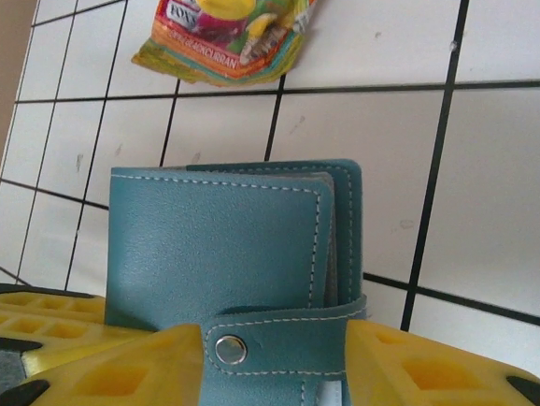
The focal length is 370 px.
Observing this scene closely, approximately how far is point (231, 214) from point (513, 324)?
13.1 cm

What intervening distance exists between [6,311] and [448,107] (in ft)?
0.661

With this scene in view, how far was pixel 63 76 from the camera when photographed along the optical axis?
401 mm

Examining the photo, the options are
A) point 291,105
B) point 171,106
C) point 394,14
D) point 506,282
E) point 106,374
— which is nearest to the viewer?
point 106,374

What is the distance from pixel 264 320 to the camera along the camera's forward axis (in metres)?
0.107

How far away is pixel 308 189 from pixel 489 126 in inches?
4.56

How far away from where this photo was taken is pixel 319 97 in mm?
221

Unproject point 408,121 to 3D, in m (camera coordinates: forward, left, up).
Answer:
(0.190, -0.071, 0.042)

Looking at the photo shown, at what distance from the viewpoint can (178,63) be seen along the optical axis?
9.31 inches

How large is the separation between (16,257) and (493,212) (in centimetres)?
45.5

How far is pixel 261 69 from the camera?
216 millimetres

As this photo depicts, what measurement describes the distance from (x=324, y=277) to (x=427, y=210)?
0.096 m

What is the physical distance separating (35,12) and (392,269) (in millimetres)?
539

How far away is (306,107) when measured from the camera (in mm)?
225

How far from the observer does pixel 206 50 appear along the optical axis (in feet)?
0.749

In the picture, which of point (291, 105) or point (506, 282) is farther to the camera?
point (291, 105)

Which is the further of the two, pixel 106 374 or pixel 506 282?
pixel 506 282

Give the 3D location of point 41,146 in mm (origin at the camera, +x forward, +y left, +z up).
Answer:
(407, 256, 63)

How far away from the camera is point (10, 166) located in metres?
0.445

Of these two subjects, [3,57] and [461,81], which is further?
[3,57]

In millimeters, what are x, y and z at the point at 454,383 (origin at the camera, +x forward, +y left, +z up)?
(68, -34, -34)

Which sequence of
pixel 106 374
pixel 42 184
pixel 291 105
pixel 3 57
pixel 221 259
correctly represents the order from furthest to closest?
1. pixel 3 57
2. pixel 42 184
3. pixel 291 105
4. pixel 221 259
5. pixel 106 374

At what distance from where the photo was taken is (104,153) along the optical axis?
33.6 cm
